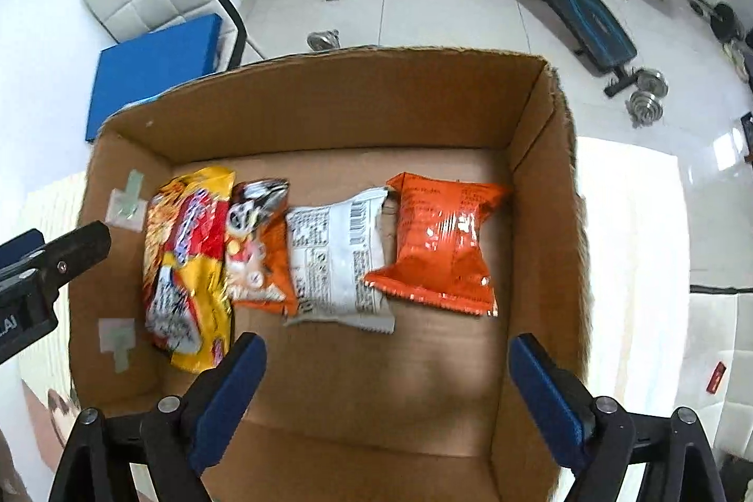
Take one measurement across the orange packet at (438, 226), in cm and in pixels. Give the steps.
Real size ≈ 7.8 cm
Opposite edges: (429, 305), (444, 180)
Size in pixels = √((444 - 429)² + (305 - 180)²) = 126 px
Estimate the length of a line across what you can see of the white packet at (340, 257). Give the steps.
Real size ≈ 8.4 cm
Opposite edges: (340, 202), (340, 323)
Size in pixels = 323 - 202 = 121 px
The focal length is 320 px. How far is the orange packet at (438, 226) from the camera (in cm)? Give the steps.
Distance = focal length · real size / size in pixels = 320 · 7.8 / 126 = 19.8 cm
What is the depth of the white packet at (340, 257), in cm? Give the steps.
Distance = focal length · real size / size in pixels = 320 · 8.4 / 121 = 22.2 cm
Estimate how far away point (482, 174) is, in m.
0.229
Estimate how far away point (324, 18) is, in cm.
114.8
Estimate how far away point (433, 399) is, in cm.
21.5
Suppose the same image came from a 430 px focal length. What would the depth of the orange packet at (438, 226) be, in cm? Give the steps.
Distance = focal length · real size / size in pixels = 430 · 7.8 / 126 = 26.6 cm
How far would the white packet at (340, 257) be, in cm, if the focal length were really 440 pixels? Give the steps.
Distance = focal length · real size / size in pixels = 440 · 8.4 / 121 = 30.5 cm
